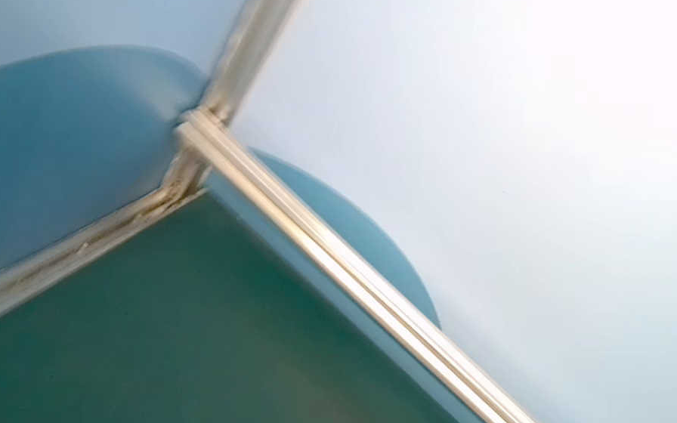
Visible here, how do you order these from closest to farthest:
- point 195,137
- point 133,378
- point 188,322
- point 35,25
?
point 35,25, point 133,378, point 188,322, point 195,137

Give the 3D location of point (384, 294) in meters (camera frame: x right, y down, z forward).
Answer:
(0.054, 0.088, 0.577)

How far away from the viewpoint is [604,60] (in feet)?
1.480

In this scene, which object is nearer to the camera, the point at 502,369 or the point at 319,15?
the point at 319,15

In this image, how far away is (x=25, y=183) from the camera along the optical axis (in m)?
0.420

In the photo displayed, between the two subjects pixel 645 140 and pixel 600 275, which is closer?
pixel 645 140

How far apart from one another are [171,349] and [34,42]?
27.4cm

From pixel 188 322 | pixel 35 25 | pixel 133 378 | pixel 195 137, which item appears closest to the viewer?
pixel 35 25

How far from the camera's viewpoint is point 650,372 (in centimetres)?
53.4

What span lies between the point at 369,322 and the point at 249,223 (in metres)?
0.191

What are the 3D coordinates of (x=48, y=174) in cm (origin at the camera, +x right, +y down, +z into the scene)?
(-24.0, -2.9, 44.0)

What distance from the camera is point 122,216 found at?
22.20 inches

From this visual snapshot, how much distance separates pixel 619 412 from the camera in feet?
1.850

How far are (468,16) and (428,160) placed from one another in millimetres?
145

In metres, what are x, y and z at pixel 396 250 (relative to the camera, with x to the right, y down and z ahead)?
(0.070, 0.044, 0.601)

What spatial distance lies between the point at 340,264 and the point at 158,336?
7.84 inches

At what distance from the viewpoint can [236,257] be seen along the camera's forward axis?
0.609 m

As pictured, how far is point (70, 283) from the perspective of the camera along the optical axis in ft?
1.570

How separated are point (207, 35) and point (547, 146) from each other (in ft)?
1.175

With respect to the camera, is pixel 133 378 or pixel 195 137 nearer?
pixel 133 378

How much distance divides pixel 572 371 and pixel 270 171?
0.408 metres

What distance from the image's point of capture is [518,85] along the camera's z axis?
1.600 feet

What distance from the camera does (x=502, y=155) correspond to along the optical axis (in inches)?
20.36
